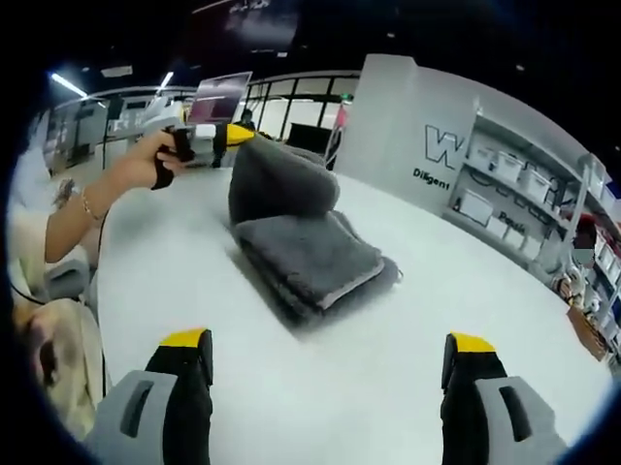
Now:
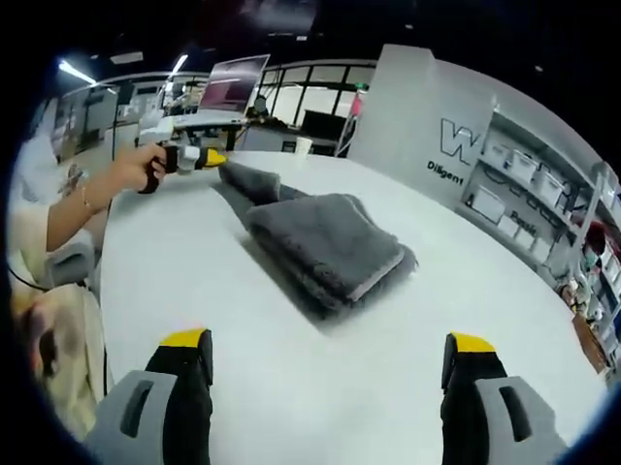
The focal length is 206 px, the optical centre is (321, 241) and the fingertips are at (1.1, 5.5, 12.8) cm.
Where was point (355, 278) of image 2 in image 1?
[325, 287]
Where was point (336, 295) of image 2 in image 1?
[306, 303]
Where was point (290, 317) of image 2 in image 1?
[269, 324]
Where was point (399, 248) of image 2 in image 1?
[379, 260]
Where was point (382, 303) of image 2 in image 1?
[360, 313]
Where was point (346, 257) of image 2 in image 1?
[324, 268]
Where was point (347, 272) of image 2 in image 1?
[320, 282]
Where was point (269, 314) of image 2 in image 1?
[250, 321]
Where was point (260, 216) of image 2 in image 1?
[247, 231]
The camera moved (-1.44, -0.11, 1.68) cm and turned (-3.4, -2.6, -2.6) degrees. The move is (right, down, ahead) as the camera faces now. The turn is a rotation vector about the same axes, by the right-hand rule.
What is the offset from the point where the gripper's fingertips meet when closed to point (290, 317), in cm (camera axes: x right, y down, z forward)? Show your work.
Match in image 1: (269, 324)
Lens distortion: too large to triangulate
Estimated depth ≈ 17.8 cm
Right of the camera ≈ -2.9 cm
Down from the camera ≈ 6.9 cm
Offset = (right, down, depth) - fingertips = (-2.9, 6.9, 17.8) - (1.1, 5.5, 12.8) = (-4.0, 1.4, 5.0) cm
Would closing now pinch that exact spot? no
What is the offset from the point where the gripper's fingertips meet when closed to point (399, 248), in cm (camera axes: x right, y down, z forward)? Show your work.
Match in image 1: (379, 260)
Lens distortion: too large to triangulate
Estimated depth ≈ 23.5 cm
Right of the camera ≈ 9.3 cm
Down from the camera ≈ 0.8 cm
Offset = (right, down, depth) - fingertips = (9.3, 0.8, 23.5) - (1.1, 5.5, 12.8) = (8.2, -4.7, 10.7) cm
Would closing now pinch that exact spot? no
